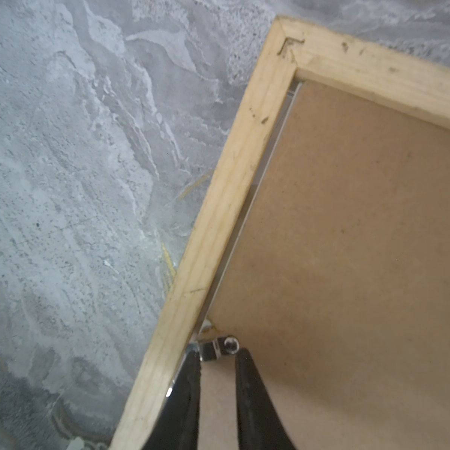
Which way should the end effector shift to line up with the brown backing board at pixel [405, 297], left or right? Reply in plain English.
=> The lateral correction needed for the brown backing board at pixel [405, 297] is to the right.
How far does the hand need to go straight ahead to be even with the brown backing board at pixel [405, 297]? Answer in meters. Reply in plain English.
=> For the fingertips to be even with the brown backing board at pixel [405, 297], the arm must advance 0.009 meters.
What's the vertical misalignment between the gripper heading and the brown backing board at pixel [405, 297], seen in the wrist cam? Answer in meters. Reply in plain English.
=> The TCP, moving up or down in the tool frame to center on the brown backing board at pixel [405, 297], needs to go 0.022 meters up.
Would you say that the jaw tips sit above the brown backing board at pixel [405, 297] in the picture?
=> No.
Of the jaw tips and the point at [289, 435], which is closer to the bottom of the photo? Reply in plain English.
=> The point at [289, 435] is closer to the bottom edge than the jaw tips.
